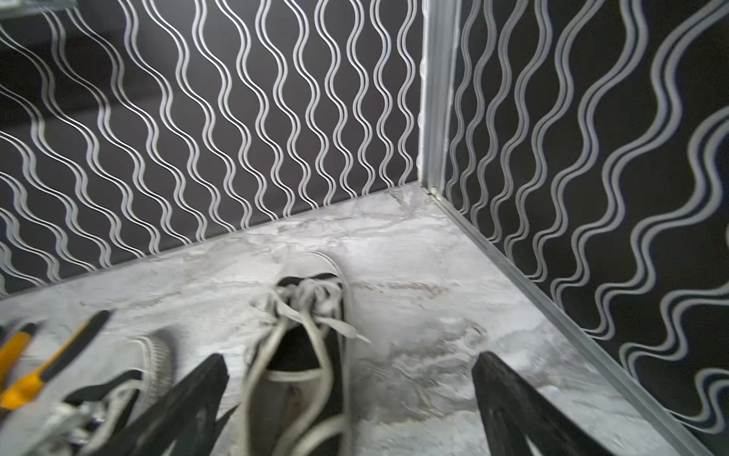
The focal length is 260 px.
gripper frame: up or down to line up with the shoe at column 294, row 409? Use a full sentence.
For pointing at the shoe at column 294, row 409, the required vertical shift in the gripper's frame is down.
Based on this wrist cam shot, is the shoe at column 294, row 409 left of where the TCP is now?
Yes.
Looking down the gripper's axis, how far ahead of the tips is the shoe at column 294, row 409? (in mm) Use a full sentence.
Depth-wise, along the approach, the shoe at column 294, row 409 lies in front of the fingers by 48 millimetres.
